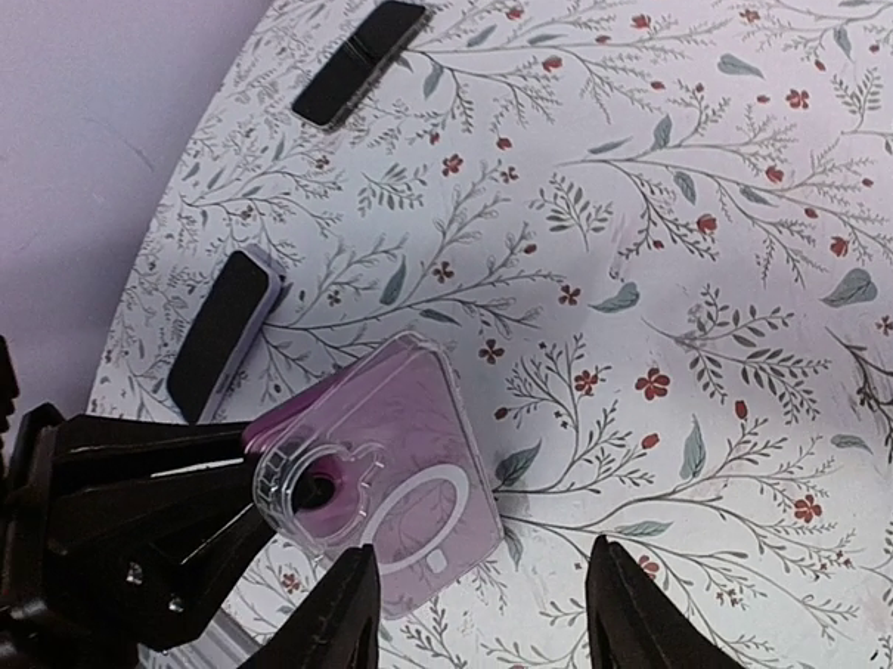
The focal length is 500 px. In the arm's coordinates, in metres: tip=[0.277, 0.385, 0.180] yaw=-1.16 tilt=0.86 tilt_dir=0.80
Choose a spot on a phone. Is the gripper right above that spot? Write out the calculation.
Phone: at (329, 99)
Where the gripper would land: (613, 512)
Gap right in the picture ≈ -0.198 m
Gap up in the picture ≈ 0.330 m
Picture right, in the arm's axes = (cos(yaw), sin(yaw)) = (cos(-1.16), sin(-1.16)) = (0.399, -0.917)
Picture up, in the arm's axes = (-sin(yaw), cos(yaw)) = (0.917, 0.399)
Move = gap right * picture right + gap up * picture up = -0.198 * (0.399, -0.917) + 0.330 * (0.917, 0.399) = (0.224, 0.313) m
Target = tip + move = (0.277, 0.385) + (0.224, 0.313) = (0.501, 0.698) m
Distance to move = sqrt(0.224^2 + 0.313^2) = 0.385 m
Lined up (within 0.02 m)? 0.385 >= 0.02, so no
